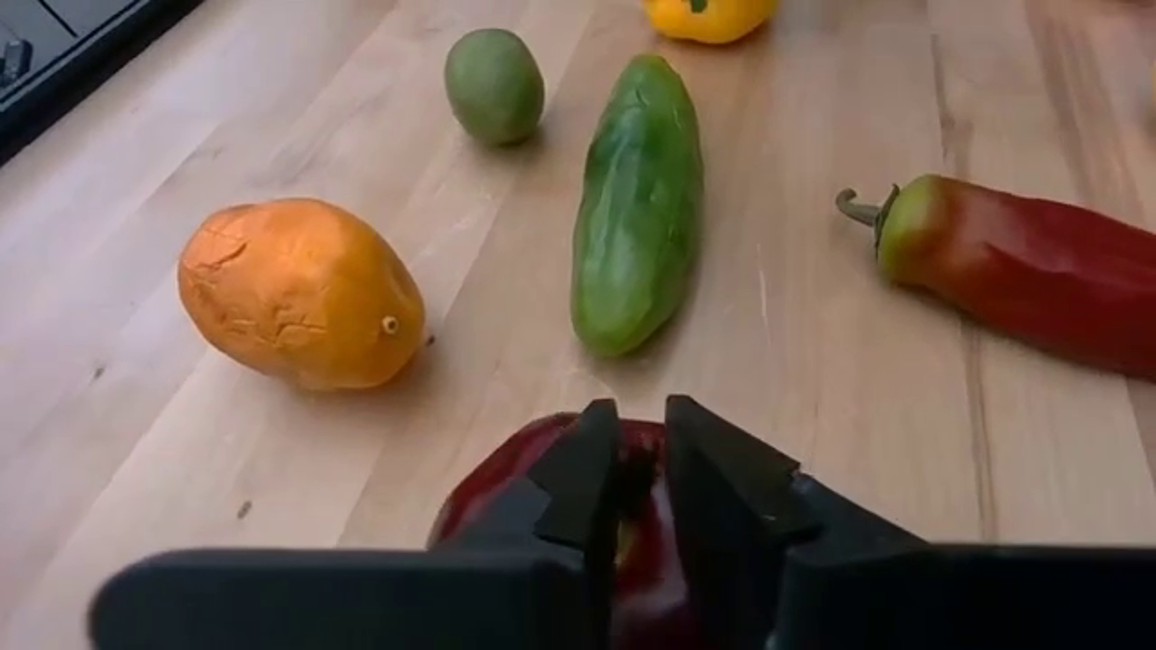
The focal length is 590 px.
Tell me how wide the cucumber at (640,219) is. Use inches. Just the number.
2
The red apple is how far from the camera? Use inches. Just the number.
4
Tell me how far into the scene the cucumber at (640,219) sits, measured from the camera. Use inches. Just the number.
8
